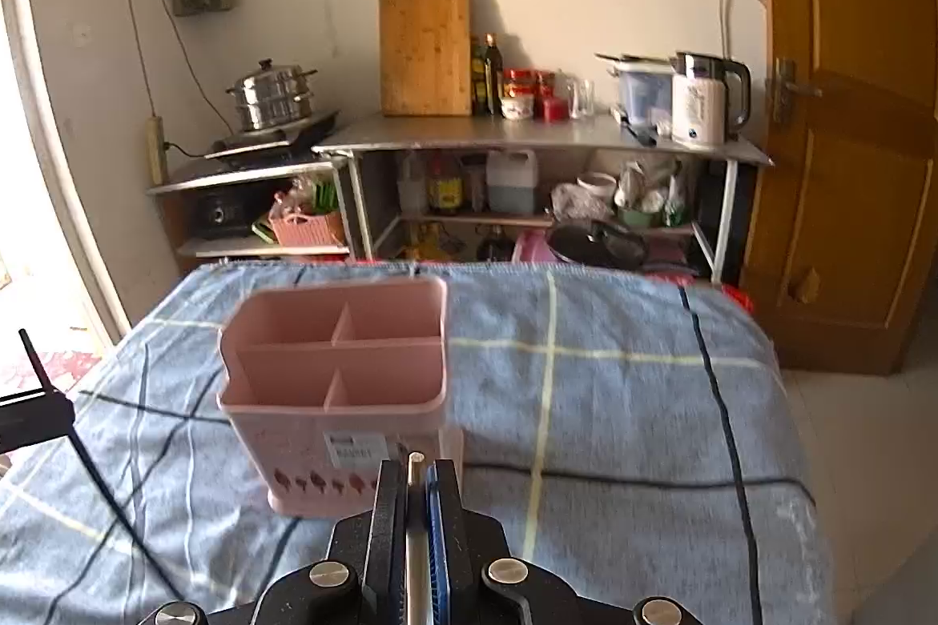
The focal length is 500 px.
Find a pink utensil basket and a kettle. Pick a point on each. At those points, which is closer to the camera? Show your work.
Pink utensil basket: pixel (336, 373), depth ≈ 32.0 cm
Kettle: pixel (701, 98), depth ≈ 88.9 cm
Compare the depths: 32.0 < 88.9
Answer: pink utensil basket
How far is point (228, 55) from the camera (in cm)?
155.4
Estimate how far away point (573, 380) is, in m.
0.43
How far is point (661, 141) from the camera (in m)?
1.02
